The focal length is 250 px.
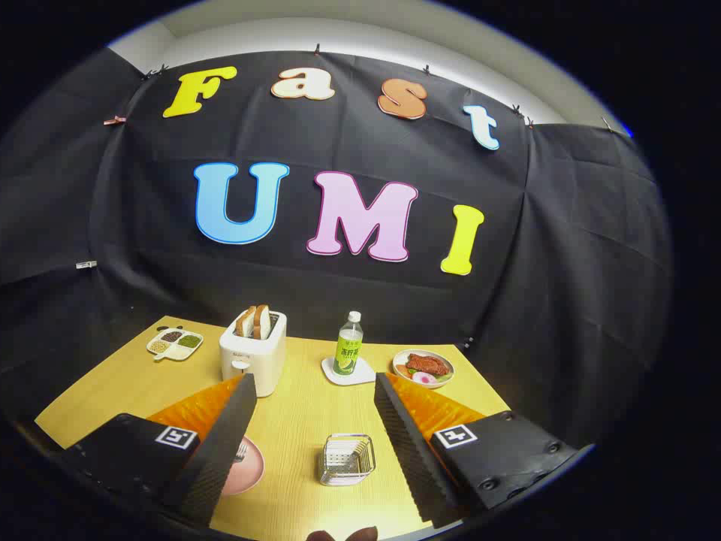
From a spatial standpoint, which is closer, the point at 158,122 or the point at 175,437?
the point at 175,437

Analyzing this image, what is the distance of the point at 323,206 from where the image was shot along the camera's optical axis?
0.747m

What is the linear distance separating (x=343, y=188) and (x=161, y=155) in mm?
694

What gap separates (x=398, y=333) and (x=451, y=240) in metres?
0.447

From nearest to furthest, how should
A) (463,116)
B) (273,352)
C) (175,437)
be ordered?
(175,437), (273,352), (463,116)

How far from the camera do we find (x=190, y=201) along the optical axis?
0.651 m

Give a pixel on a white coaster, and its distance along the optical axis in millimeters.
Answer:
[361, 378], 616 millimeters

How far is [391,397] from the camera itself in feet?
0.369

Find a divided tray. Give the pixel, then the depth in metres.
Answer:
[176, 343], 0.570 metres

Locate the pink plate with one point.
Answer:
(246, 467)

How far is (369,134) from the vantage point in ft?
2.329

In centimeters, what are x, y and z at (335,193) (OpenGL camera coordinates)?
(-7.3, 28.0, -74.3)

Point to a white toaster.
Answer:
(254, 351)

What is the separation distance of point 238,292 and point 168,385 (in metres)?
0.440

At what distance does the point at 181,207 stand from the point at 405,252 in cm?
79.4

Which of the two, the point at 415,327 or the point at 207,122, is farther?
the point at 415,327

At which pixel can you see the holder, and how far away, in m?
(347,460), 0.323 m

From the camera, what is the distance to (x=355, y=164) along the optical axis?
731 mm

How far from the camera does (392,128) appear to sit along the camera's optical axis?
0.718m

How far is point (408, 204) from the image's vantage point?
2.613 ft

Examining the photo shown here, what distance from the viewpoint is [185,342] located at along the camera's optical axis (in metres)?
0.593

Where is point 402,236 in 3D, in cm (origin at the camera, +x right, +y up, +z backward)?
(14.3, 13.2, -82.1)

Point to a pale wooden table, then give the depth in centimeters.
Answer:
[299, 413], 44.9 centimeters
